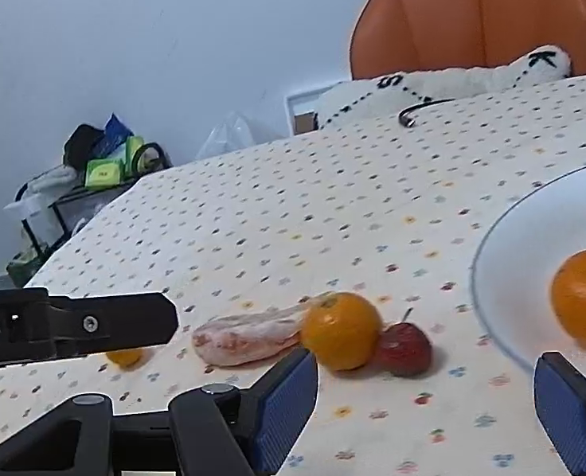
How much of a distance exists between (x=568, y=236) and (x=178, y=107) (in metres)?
1.920

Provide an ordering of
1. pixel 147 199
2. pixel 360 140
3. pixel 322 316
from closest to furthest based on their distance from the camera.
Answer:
pixel 322 316, pixel 360 140, pixel 147 199

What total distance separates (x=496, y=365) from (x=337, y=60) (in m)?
1.725

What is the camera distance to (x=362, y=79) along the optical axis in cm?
108.4

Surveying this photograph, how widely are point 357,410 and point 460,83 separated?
2.645 feet

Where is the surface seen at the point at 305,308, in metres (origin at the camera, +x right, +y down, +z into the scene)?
(0.006, 0.038, 0.322)

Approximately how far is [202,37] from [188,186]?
4.669ft

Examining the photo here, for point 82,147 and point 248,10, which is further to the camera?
point 82,147

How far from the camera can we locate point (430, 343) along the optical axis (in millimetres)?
268

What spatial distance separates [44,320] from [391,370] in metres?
0.161

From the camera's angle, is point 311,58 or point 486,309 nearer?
point 486,309

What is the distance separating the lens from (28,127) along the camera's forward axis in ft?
7.404

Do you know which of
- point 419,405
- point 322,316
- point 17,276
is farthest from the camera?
point 17,276

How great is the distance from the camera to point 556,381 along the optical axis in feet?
0.336

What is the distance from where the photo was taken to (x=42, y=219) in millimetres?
2243

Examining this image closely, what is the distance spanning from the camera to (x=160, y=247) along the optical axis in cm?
52.1

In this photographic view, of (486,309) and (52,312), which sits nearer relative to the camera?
(52,312)

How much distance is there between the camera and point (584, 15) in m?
0.800

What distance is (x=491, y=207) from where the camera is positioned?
15.16 inches

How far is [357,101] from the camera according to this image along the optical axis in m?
1.034

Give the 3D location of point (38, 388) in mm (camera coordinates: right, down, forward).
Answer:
(-180, 102, 377)

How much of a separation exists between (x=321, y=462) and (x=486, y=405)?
7.5cm

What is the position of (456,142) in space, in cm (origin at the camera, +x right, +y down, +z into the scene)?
(14.5, -8.6, 51.3)
